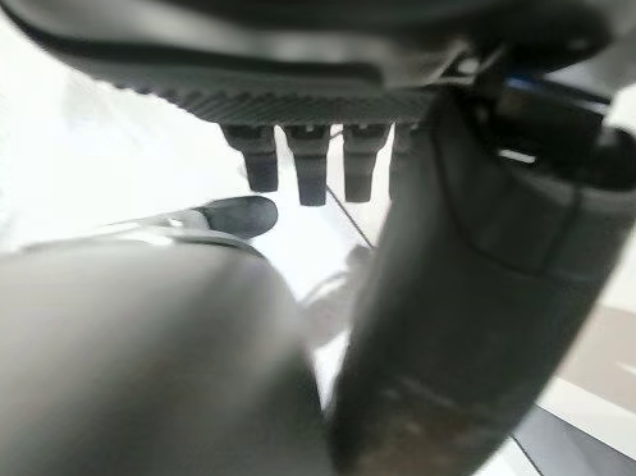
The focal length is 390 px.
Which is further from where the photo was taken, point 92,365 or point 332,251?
point 332,251

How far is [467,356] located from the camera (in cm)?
5.0

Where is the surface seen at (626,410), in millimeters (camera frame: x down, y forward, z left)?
(168, 354, -301)

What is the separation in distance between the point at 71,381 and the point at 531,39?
0.083 meters

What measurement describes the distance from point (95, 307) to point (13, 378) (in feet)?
0.070

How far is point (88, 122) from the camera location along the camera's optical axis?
22.70 inches

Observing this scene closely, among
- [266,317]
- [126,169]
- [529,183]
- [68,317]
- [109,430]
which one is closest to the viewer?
[529,183]

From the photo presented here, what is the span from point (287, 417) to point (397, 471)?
0.023 meters

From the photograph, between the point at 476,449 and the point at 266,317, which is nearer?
the point at 476,449

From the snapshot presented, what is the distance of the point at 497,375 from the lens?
50 millimetres

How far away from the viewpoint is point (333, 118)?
0.075m

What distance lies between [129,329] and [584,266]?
0.081 m

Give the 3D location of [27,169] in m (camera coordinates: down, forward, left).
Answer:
(-0.093, 0.567, 0.390)

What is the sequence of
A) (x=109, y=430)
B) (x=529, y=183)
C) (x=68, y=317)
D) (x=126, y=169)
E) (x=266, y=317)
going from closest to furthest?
1. (x=529, y=183)
2. (x=109, y=430)
3. (x=68, y=317)
4. (x=266, y=317)
5. (x=126, y=169)

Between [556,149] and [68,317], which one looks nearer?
[556,149]

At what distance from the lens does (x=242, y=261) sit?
0.138m

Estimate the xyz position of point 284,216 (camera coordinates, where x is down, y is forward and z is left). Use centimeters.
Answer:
(-3.5, 66.4, 5.5)

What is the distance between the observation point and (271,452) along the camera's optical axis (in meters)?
0.067

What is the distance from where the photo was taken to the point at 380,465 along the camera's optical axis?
7.0 cm

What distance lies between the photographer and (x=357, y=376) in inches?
2.57

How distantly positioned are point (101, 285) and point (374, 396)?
0.067 meters

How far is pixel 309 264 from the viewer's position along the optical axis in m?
0.677

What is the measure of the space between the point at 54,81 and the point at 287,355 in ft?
2.088
